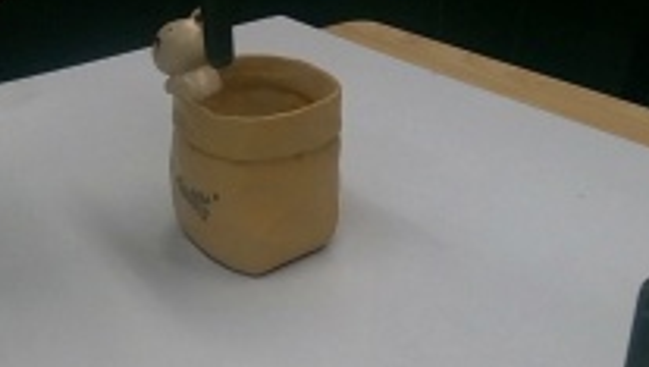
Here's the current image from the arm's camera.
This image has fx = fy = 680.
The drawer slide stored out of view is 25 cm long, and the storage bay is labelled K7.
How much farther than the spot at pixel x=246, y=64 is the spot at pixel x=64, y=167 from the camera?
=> ~6.4 cm.
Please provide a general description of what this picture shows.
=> A yellowish-tan container with a small pale animal figurine on its rim stands on a whitish surface, with dark shapes intruding at the top and lower right.
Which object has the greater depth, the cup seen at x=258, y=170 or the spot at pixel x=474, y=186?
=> The spot at pixel x=474, y=186.
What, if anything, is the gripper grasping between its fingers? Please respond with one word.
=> Nothing
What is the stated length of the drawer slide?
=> 25 cm
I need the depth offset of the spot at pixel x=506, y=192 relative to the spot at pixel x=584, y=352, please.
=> ~10.7 cm.
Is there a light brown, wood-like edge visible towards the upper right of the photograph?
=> Yes, there is.
